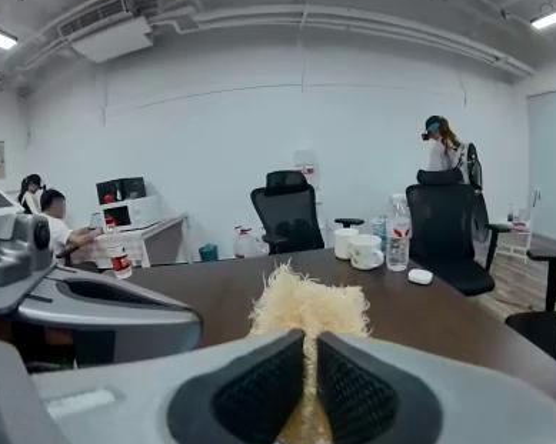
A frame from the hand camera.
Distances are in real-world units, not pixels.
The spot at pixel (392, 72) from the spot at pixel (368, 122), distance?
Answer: 0.96 metres
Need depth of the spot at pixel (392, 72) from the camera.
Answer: 2.54 metres
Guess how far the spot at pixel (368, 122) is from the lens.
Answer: 2.63 metres
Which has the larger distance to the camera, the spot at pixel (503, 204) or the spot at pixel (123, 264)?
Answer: The spot at pixel (503, 204)
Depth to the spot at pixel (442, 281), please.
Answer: 0.49 metres
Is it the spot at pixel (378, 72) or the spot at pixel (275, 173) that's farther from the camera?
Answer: The spot at pixel (378, 72)
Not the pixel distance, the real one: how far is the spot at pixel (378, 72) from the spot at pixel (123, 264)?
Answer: 3.54 metres
